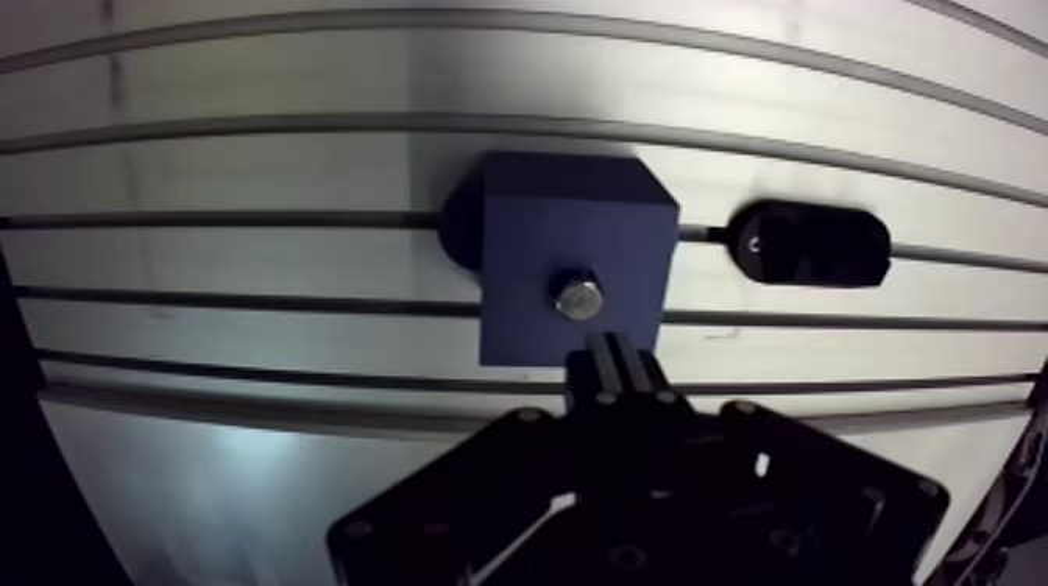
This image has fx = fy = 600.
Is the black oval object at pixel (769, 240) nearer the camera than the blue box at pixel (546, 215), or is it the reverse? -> The blue box
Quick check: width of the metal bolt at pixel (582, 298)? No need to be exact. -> 2 cm
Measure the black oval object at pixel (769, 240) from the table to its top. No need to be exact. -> 3 cm
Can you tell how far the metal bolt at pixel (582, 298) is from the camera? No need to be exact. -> 23 cm
